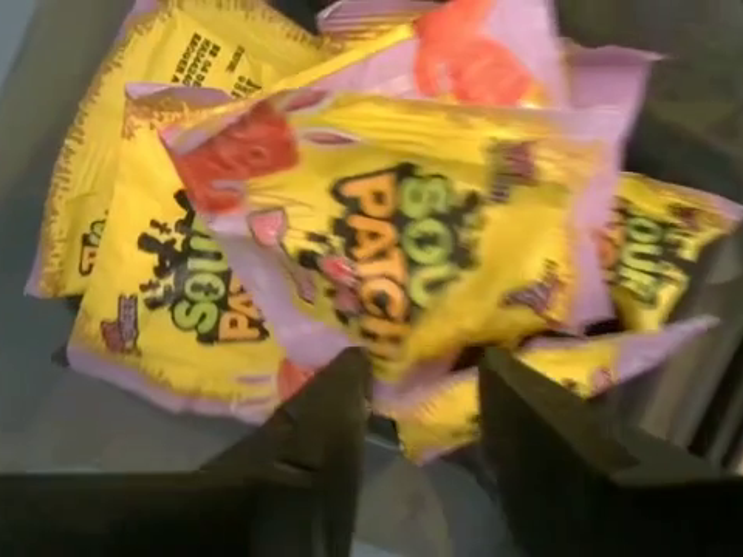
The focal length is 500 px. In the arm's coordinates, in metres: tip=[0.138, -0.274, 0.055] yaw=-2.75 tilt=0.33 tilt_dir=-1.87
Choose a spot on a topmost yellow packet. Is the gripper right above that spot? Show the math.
Topmost yellow packet: at (418, 217)
Going straight down, the gripper lands at: (424, 367)
Error right in the picture ≈ -0.002 m
Error up in the picture ≈ 0.032 m
Picture right, in the arm's axes = (cos(yaw), sin(yaw)) = (cos(-2.75), sin(-2.75)) = (-0.924, -0.382)
Picture up, in the arm's axes = (-sin(yaw), cos(yaw)) = (0.382, -0.924)
Move = error right · picture right + error up · picture up = -0.002 · (-0.924, -0.382) + 0.032 · (0.382, -0.924) = (0.014, -0.029) m
Target = tip + move = (0.138, -0.274) + (0.014, -0.029) = (0.152, -0.303) m
Length of the move = √(0.014² + (-0.029)²) = 0.032 m
Lined up (within 0.02 m)? 0.032 ≥ 0.02, so no
